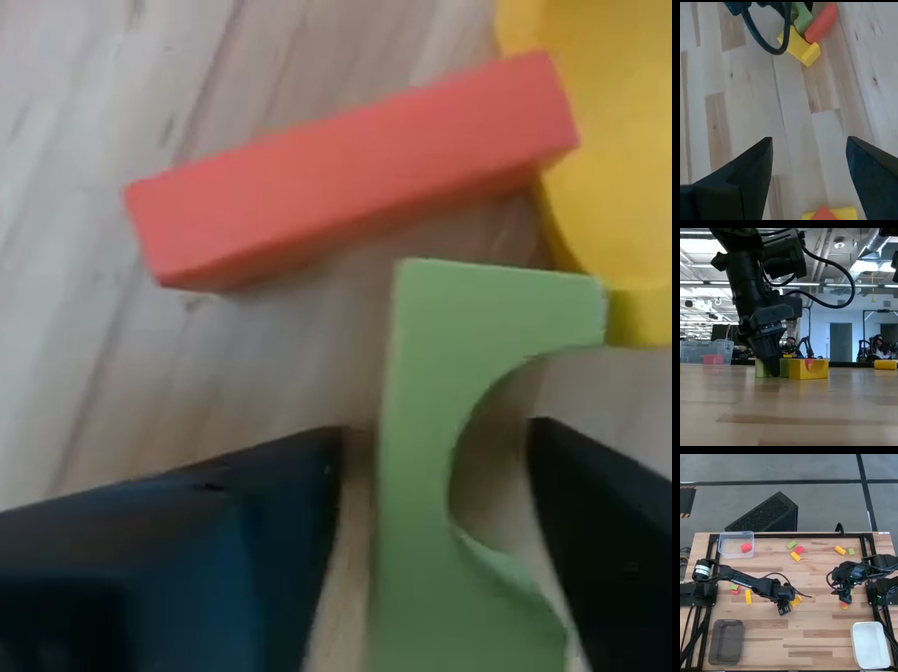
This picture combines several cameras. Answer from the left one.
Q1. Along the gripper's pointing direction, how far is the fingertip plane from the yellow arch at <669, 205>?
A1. about 1.0 cm

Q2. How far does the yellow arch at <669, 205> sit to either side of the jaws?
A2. right 4.1 cm

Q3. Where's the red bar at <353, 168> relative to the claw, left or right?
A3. left

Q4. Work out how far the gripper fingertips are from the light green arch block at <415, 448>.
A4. about 3.2 cm

